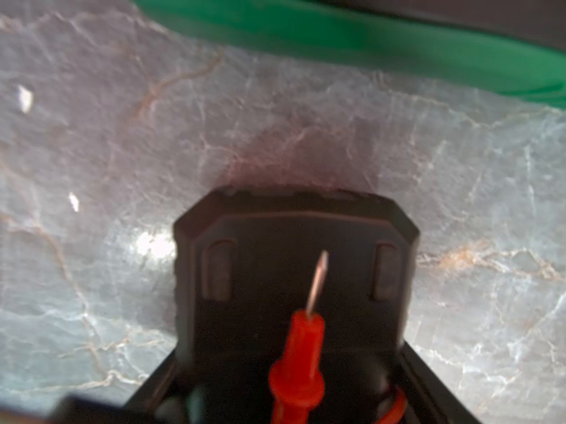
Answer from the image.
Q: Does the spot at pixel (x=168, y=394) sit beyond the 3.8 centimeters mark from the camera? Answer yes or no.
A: Yes
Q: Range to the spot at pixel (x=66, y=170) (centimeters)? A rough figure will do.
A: 8 centimeters
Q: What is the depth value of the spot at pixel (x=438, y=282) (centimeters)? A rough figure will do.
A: 10 centimeters
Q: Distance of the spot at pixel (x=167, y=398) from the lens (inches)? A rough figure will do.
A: 3 inches
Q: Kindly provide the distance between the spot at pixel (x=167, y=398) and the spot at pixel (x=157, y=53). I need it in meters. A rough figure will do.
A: 0.09 meters
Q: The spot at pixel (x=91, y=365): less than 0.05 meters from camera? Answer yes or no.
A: No
